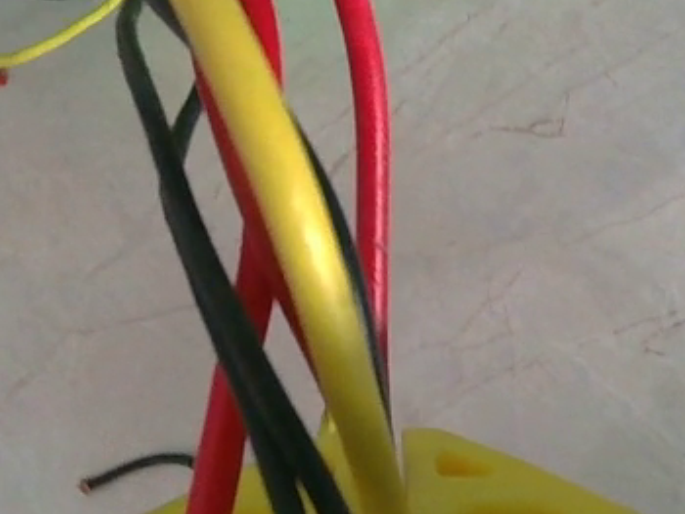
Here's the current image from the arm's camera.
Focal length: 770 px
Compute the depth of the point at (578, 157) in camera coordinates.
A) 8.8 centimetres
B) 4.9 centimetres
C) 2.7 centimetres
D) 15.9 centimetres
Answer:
D) 15.9 centimetres
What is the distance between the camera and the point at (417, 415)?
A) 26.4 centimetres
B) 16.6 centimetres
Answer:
B) 16.6 centimetres
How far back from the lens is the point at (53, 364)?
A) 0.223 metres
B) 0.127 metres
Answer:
A) 0.223 metres
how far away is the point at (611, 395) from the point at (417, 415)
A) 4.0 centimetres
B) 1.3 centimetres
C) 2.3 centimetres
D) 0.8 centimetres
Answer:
A) 4.0 centimetres
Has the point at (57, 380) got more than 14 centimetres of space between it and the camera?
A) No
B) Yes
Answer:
B) Yes
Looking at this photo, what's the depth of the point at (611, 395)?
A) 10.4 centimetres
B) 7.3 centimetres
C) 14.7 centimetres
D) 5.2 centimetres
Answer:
C) 14.7 centimetres
